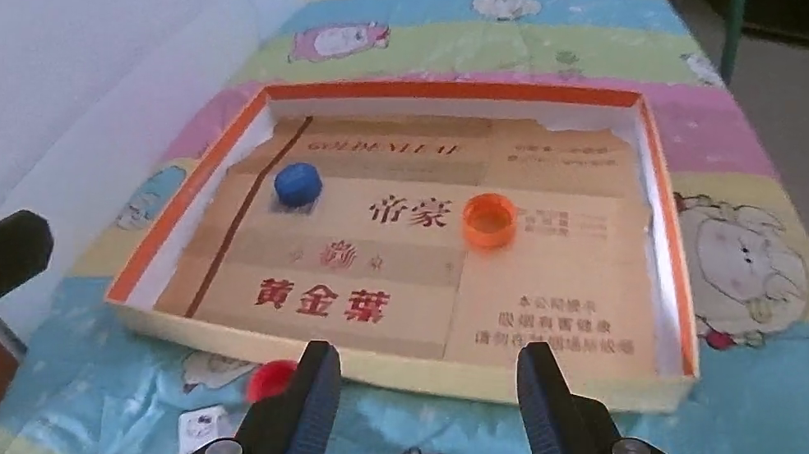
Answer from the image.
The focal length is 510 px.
Find the true width of the orange cap located at (491, 220).
(A) 1.2 inches
(B) 0.6 inches
A
What's the 3D distance the shallow box located at (672, 250) to the orange cap located at (491, 220)?
(A) 4.0 inches
(B) 8.5 inches
(C) 1.9 inches
(D) 0.9 inches
A
Say which is nearer to the lens: the orange cap located at (491, 220) or the shallow box located at (672, 250).
(A) the shallow box
(B) the orange cap
A
Find the depth of the blue cap located at (296, 183).
(A) 3.4 inches
(B) 12.2 inches
(C) 6.4 inches
(D) 1.8 inches
B
